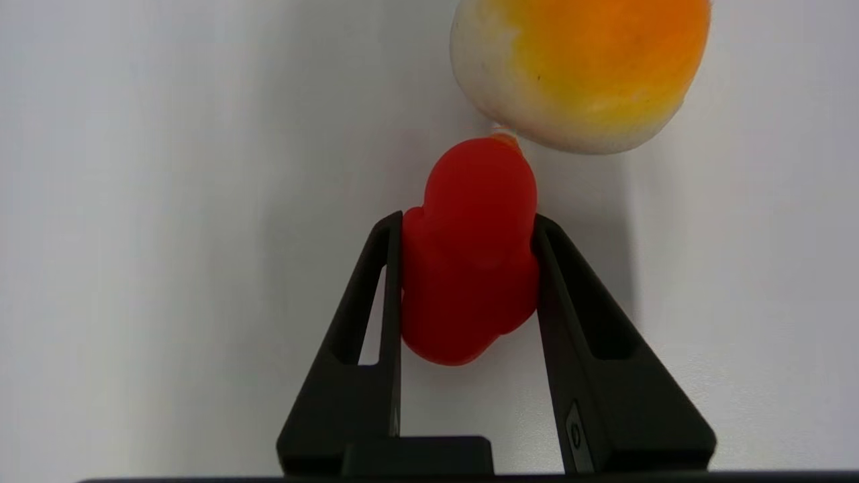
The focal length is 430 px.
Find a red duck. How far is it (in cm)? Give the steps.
Location: (470, 248)
Opposite edges: (402, 249), (531, 249)
Size in pixels = 531 - 402 = 129 px
Real size ≈ 3.0 cm
Depth = focal length * real size / size in pixels = 430 * 3.0 / 129 = 10.0 cm
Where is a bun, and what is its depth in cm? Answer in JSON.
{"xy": [581, 70], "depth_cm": 9.5}
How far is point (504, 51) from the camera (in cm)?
9.9
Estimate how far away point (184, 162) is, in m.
0.143
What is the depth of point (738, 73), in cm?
12.7
